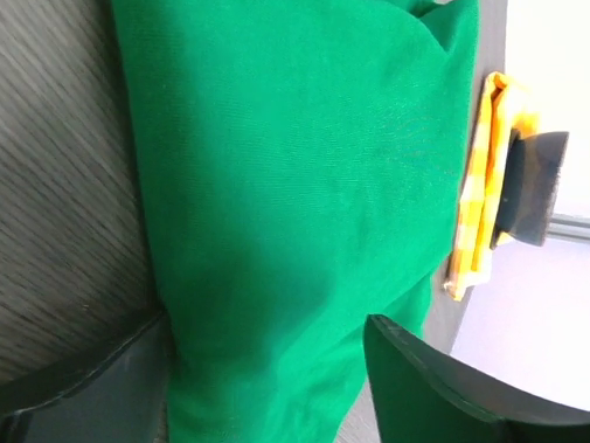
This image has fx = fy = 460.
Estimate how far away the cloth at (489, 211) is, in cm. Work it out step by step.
Physical span ~ 21.8 cm
Edge pixels: (475, 284), (516, 81)
Span in the image = sqrt((516 - 475)**2 + (284 - 81)**2) = 207 px
Distance from the camera = focal length * physical span / span in the image = 460 * 21.8 / 207 = 48.4 cm
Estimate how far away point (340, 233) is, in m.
0.161
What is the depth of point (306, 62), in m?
0.136
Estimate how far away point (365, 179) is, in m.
0.172
